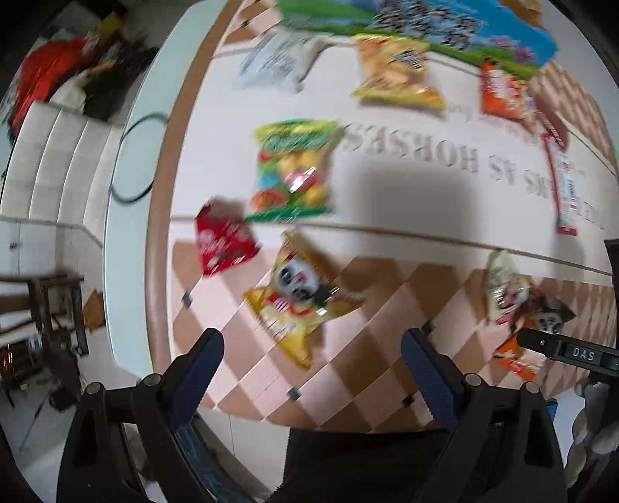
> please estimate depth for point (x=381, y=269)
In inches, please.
7.5 in
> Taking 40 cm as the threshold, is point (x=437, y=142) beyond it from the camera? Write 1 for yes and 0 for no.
0
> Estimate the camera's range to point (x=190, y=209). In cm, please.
20.6 cm
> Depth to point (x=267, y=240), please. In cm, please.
19.8 cm
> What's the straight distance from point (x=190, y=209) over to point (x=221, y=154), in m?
0.061 m
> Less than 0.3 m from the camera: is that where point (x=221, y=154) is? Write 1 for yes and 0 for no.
1
